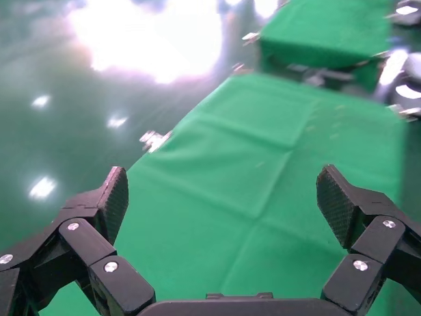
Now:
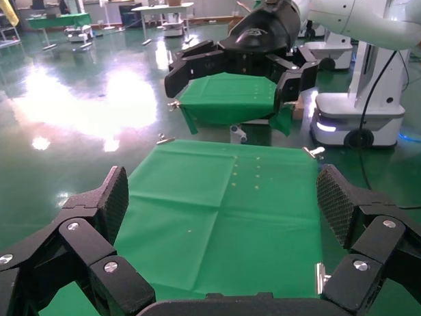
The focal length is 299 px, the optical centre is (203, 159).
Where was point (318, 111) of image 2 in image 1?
[404, 74]
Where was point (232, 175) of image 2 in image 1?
[309, 119]
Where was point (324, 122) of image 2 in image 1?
[410, 86]
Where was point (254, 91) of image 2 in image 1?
[340, 37]
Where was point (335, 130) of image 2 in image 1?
[420, 97]
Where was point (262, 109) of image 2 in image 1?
[346, 59]
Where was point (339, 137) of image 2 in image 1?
out of view
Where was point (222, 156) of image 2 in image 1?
[299, 98]
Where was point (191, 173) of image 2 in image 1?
[266, 109]
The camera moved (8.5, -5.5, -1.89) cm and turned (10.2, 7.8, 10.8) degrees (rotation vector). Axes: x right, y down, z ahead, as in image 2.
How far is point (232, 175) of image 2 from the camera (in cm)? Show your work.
Same point in image 1: (309, 119)
Lens distortion: small
Without the rotation = (309, 119) rotated by (-10.2, -7.8, -10.8) degrees = (260, 158)
Shift in x = 260 - 232 = 28 px
Pixels from centre = 260 - 203 = 57 px
Depth = (focal length · move right - pixels from centre · move ahead) / shift = (299 · 8.5 - 57 · (-1.89)) / 28 = (2541.5 - (-107.73)) / 28 = 2649.23 / 28 = 94.6 cm
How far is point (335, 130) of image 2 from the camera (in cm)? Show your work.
Same point in image 1: (420, 97)
Lens distortion: small
Without the rotation = (420, 97) rotated by (-10.2, -7.8, -10.8) degrees = (349, 122)
Shift in x = 349 - 335 = 14 px
Pixels from centre = 349 - 203 = 146 px
Depth = (focal length · move right - pixels from centre · move ahead) / shift = (299 · 8.5 - 146 · (-1.89)) / 14 = (2541.5 - (-275.94)) / 14 = 2817.44 / 14 = 201.2 cm
